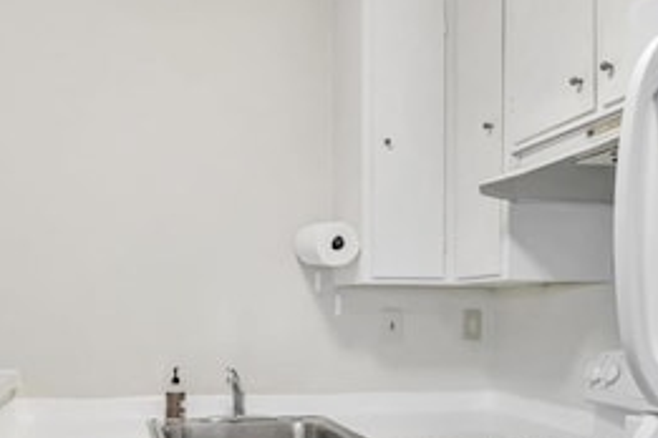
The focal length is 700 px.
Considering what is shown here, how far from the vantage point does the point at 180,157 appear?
100 inches

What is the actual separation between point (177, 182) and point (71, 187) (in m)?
0.37

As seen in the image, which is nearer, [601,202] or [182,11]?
[601,202]

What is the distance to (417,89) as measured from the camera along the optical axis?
2.47m

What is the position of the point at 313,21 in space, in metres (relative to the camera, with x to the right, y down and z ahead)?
(-0.07, -0.71, 2.75)

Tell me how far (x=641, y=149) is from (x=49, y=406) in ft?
6.68

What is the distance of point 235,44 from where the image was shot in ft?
8.71

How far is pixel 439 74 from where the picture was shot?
2.49 m

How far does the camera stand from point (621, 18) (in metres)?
1.67

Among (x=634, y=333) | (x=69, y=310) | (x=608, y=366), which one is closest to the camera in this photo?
(x=634, y=333)

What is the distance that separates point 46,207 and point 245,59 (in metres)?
0.90

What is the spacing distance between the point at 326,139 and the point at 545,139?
39.2 inches

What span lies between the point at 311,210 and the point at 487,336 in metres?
0.82

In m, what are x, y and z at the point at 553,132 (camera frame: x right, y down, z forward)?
(0.54, -0.20, 1.85)

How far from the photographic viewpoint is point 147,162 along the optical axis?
2.51 metres

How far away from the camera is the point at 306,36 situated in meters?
2.73

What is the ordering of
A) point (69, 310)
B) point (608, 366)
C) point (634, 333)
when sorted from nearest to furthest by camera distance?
point (634, 333)
point (608, 366)
point (69, 310)

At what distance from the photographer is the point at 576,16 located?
185cm

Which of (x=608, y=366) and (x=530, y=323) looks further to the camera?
(x=530, y=323)

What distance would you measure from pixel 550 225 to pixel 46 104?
1705mm

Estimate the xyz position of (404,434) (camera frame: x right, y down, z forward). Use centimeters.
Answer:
(24, 71, 223)

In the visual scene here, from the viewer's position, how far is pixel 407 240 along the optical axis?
2390 millimetres
